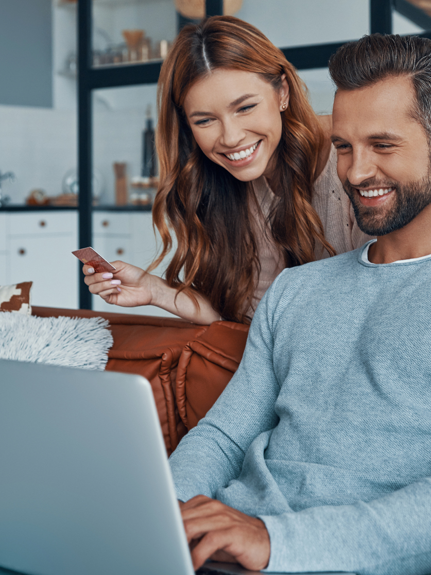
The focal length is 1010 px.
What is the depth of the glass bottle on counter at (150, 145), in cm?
397.9
